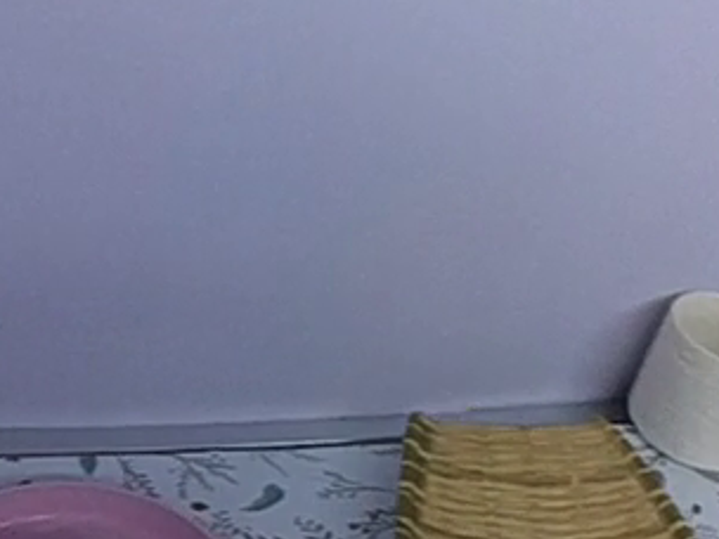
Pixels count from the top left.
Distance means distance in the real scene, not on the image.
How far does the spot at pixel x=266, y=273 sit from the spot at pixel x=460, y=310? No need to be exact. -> 12 cm
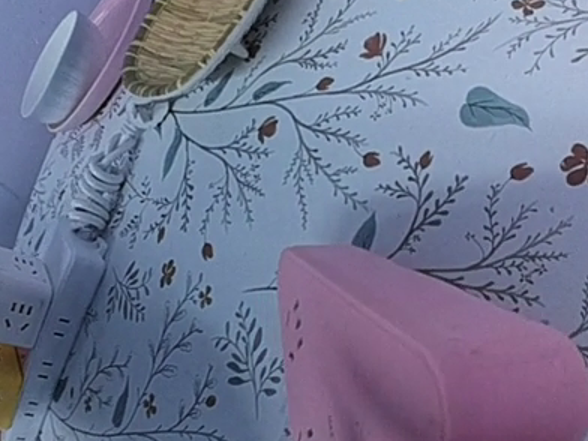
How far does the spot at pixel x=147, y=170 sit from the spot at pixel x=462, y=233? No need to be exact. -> 26 cm
